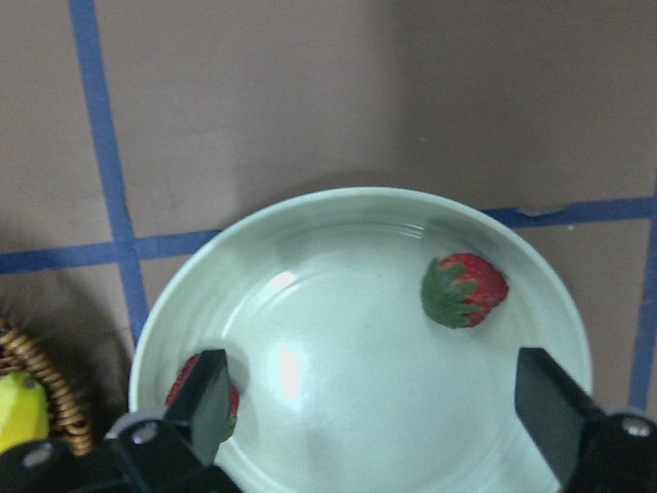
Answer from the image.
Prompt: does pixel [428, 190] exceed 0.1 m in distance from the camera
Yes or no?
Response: yes

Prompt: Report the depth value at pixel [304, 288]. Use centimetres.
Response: I'd estimate 21.2 cm.

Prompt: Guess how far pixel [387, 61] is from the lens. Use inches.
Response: Estimated at 7.6 in.

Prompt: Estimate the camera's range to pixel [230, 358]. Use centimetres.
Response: 21.9 cm, roughly.

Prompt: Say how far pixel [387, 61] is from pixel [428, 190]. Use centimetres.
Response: About 5.5 cm apart.

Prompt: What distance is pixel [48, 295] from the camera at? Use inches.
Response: About 8.6 in from the camera.

